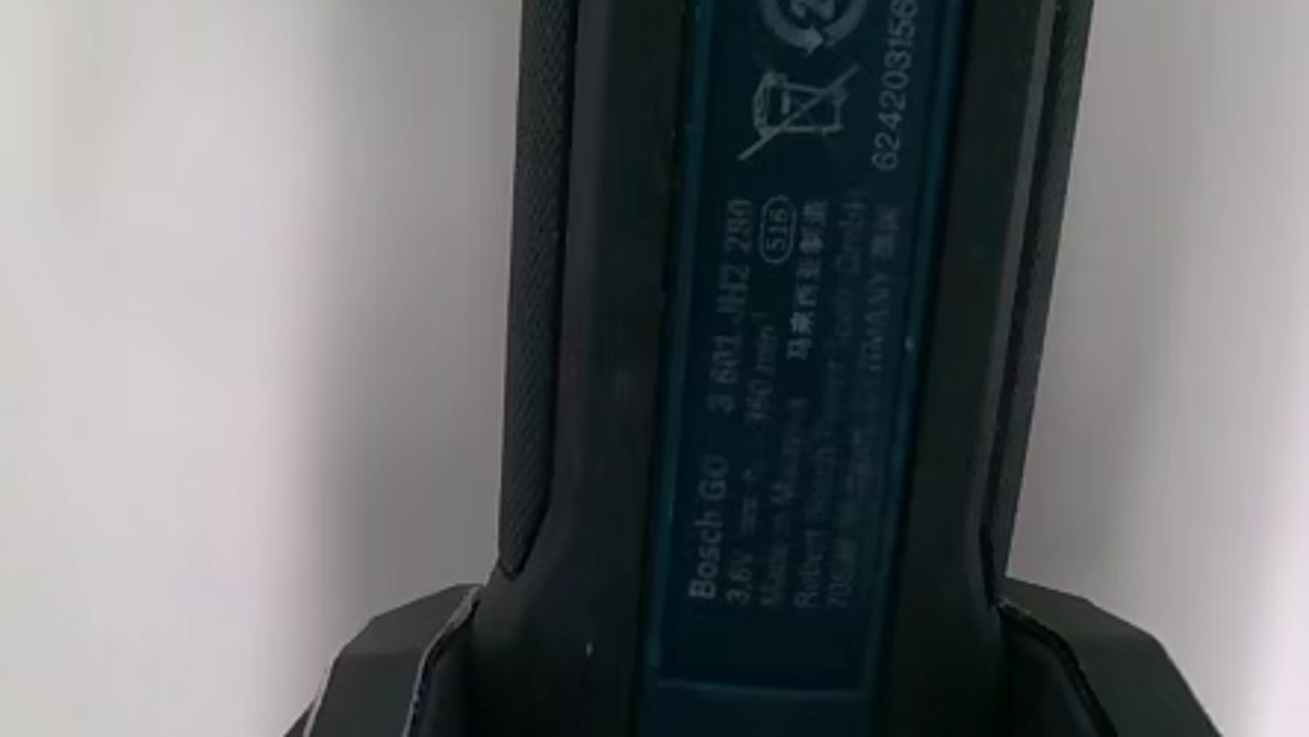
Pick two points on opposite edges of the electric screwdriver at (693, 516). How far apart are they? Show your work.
Actual span ~ 3.1 cm
Edges: (506, 503), (1003, 540)
Span in pixels = sqrt((1003 - 506)**2 + (540 - 503)**2) = 498 px
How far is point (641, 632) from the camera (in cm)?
7.0
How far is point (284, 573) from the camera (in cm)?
12.8
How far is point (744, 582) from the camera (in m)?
0.069
